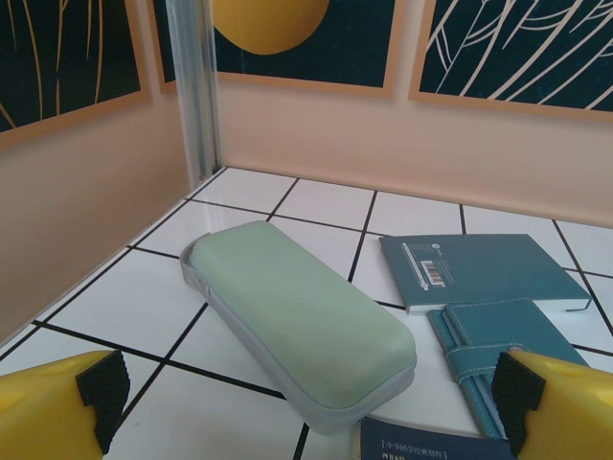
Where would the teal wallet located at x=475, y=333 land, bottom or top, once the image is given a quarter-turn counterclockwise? Top.
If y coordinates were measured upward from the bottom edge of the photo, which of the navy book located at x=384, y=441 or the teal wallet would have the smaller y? The navy book.
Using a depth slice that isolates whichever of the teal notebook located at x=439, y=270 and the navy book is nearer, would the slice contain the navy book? Yes.
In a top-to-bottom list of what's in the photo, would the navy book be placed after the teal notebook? Yes.
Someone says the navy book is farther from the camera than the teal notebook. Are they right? No.
